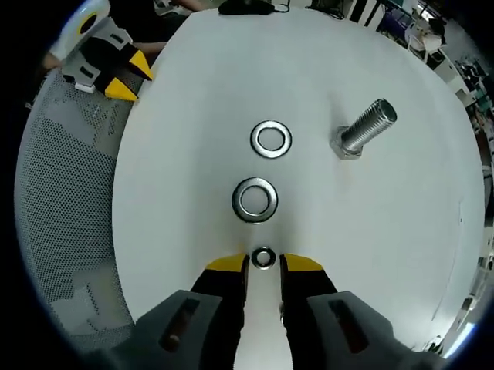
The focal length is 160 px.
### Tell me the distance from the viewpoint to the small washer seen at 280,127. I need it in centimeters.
13.7

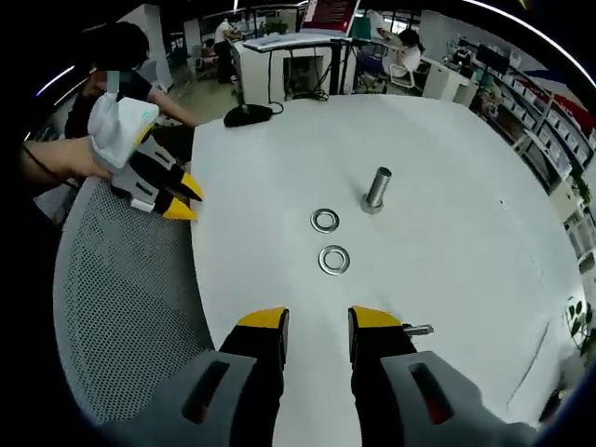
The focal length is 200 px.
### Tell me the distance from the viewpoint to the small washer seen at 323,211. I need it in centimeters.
25.7

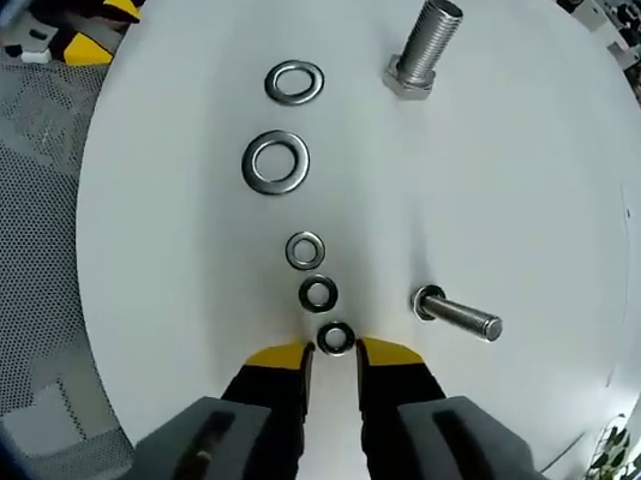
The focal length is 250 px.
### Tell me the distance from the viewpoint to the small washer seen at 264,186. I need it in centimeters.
12.6

